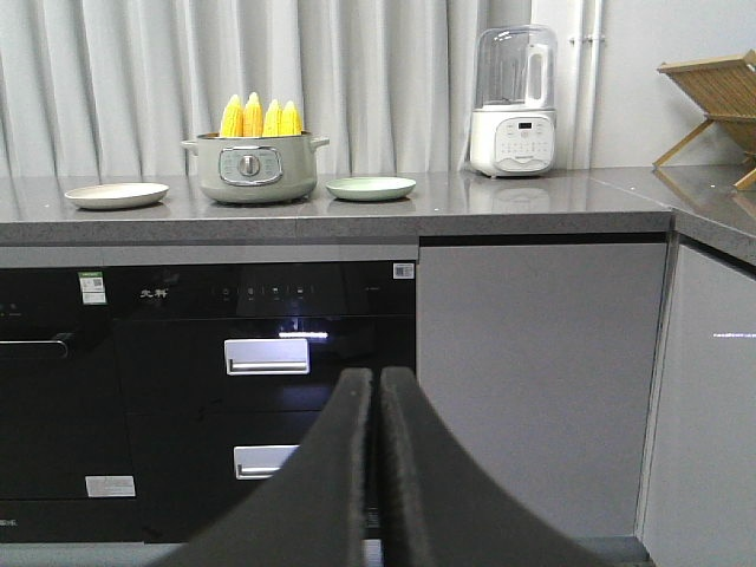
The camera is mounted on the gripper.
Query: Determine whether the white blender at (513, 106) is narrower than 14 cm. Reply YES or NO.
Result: NO
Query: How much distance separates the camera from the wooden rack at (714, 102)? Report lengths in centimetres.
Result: About 146.0 cm.
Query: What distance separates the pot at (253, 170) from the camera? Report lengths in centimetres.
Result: The depth is 112.1 cm.
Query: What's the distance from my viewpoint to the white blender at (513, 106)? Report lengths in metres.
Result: The depth is 1.461 m.
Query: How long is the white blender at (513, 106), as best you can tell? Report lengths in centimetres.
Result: About 36.3 cm, I think.
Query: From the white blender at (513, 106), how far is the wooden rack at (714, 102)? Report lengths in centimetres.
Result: Roughly 49.3 cm in a straight line.
